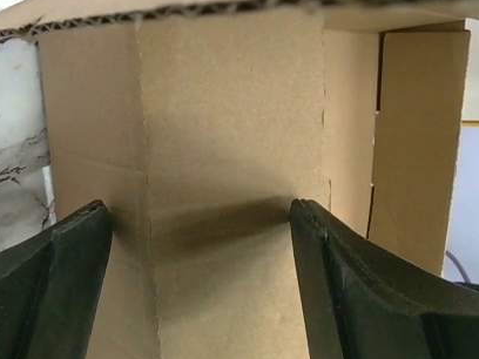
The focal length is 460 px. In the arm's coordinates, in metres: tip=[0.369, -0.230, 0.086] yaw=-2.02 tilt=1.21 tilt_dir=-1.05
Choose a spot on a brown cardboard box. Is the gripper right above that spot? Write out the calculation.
Brown cardboard box: pixel (256, 61)
Spot straight below the gripper: (200, 209)
Error right in the picture ≈ 0.003 m
Error up in the picture ≈ 0.046 m
Picture right, in the arm's axes = (cos(yaw), sin(yaw)) = (cos(-2.02), sin(-2.02)) = (-0.434, -0.901)
Picture up, in the arm's axes = (-sin(yaw), cos(yaw)) = (0.901, -0.434)
Move = error right × picture right + error up × picture up = 0.003 × (-0.434, -0.901) + 0.046 × (0.901, -0.434) = (0.040, -0.023) m
Goal = tip + move = (0.369, -0.230) + (0.040, -0.023) = (0.409, -0.253) m
Length of the move = √(0.040² + (-0.023)²) = 0.046 m
Lined up (within 0.02 m)? 0.046 ≥ 0.02, so no
